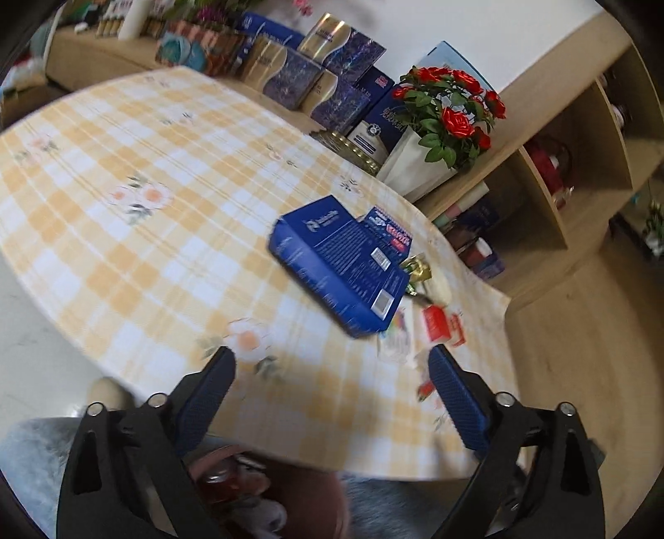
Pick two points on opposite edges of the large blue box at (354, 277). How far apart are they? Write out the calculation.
Actual size ≈ 14.9 cm
Edges: (291, 212), (392, 316)
Apparent size = √((392 - 291)² + (316 - 212)²) = 145 px
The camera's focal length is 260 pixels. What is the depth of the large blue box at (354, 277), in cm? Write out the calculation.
Depth = focal length · actual size / apparent size = 260 · 14.9 / 145 = 26.7 cm
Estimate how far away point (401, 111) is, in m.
0.55
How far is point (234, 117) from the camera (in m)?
0.37
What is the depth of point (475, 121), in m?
0.51
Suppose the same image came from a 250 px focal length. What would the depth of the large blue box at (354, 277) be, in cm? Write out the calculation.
Depth = focal length · actual size / apparent size = 250 · 14.9 / 145 = 25.7 cm
